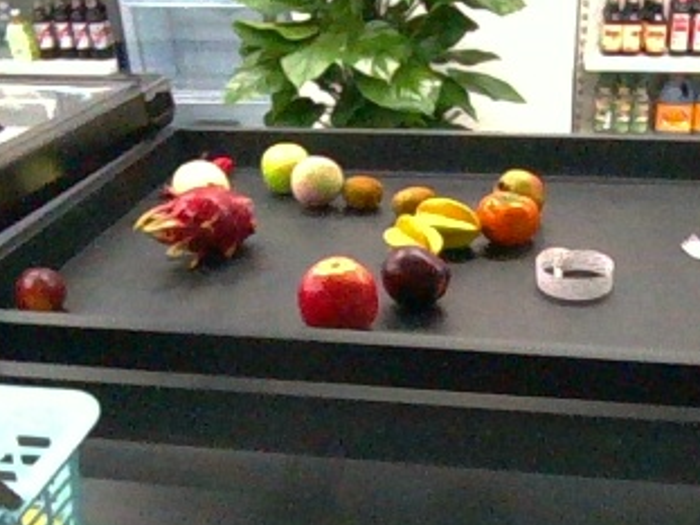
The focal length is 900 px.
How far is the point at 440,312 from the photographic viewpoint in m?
1.103

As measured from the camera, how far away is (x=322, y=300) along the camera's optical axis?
106.1cm

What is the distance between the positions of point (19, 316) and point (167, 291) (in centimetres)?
24.1

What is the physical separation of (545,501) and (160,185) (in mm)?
1034

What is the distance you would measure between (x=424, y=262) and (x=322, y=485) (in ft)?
1.306

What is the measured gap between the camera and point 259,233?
1382 millimetres

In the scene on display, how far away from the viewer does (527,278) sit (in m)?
1.172

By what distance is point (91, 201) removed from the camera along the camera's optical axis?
1.389 m

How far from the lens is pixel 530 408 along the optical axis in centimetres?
77.8

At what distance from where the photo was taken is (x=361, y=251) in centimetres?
129.4

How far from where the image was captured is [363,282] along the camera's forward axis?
3.542 feet

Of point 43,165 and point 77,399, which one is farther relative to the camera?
point 43,165

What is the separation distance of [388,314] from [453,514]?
0.393 meters

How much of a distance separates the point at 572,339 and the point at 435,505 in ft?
1.103

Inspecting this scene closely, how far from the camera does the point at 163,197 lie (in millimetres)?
1546

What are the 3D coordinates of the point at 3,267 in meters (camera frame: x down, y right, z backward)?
(0.009, -0.431, -1.178)

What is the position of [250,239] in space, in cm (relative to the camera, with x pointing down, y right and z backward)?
(-3.0, -14.3, -135.4)

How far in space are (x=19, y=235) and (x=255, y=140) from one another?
1.792 ft

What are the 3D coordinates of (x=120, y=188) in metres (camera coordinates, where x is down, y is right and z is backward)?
(-0.113, -0.357, -1.477)
